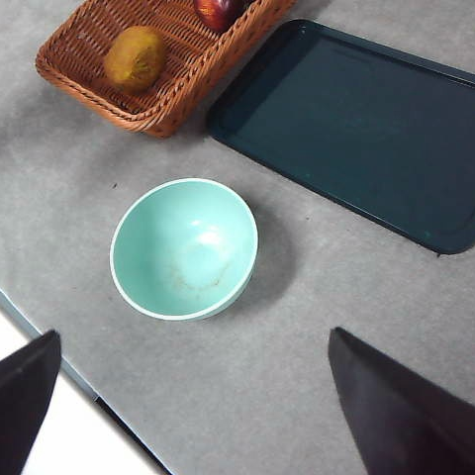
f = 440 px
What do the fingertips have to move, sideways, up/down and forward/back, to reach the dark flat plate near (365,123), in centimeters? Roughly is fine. Right 15cm, up 2cm, forward 31cm
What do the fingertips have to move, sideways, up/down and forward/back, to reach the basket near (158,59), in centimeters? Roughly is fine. Left 4cm, up 7cm, forward 39cm
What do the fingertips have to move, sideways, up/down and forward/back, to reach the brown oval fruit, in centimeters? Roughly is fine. Left 6cm, up 8cm, forward 38cm
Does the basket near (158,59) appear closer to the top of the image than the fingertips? Yes
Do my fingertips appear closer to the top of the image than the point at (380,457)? Yes
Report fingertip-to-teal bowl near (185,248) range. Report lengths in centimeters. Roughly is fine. Around 28cm
